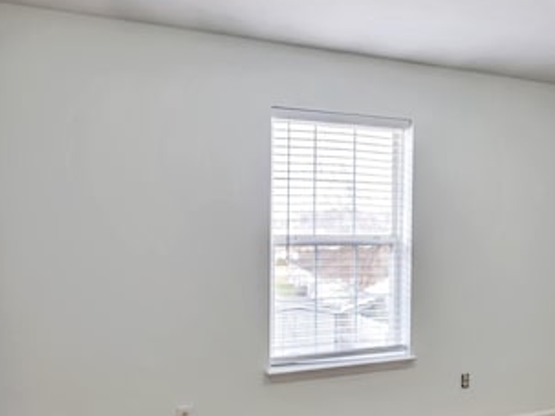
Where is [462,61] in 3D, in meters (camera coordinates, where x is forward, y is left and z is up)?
(3.37, -1.18, 0.93)

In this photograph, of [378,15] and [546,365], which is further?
[546,365]

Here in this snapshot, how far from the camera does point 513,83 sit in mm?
3675

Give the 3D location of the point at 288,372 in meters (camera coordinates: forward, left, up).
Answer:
(3.15, -0.08, -0.94)

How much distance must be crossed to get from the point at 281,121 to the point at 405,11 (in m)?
0.97

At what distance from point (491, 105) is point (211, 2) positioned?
2.01 m

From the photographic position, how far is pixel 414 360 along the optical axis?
134 inches

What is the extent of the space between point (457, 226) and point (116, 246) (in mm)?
2067

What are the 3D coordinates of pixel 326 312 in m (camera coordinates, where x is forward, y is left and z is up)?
(3.31, -0.31, -0.63)

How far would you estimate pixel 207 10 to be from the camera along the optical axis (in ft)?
9.16

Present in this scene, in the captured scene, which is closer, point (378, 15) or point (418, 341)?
point (378, 15)

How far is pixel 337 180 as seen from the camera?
132 inches

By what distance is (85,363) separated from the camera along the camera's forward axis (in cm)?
292

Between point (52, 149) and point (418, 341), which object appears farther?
point (418, 341)

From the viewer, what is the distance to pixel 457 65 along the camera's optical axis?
345 centimetres

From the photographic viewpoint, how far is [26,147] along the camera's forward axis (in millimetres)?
2888

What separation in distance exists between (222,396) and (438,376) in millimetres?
1391

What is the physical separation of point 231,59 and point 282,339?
160 cm

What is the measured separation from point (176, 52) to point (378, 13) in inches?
42.7

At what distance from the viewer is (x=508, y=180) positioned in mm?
3655

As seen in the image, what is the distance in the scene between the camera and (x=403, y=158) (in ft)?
11.4
